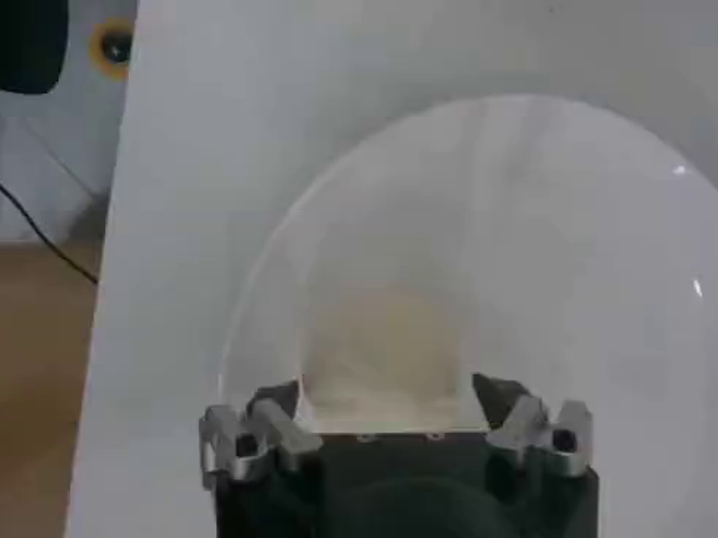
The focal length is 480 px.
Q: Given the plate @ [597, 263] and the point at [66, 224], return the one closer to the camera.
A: The plate @ [597, 263]
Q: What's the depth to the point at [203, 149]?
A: 23.9 cm
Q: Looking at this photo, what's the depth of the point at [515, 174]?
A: 24.6 cm
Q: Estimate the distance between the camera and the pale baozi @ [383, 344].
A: 24.5 cm
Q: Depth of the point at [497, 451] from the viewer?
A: 12.8 cm
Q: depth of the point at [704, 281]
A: 26.3 cm
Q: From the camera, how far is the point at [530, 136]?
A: 24.0 cm
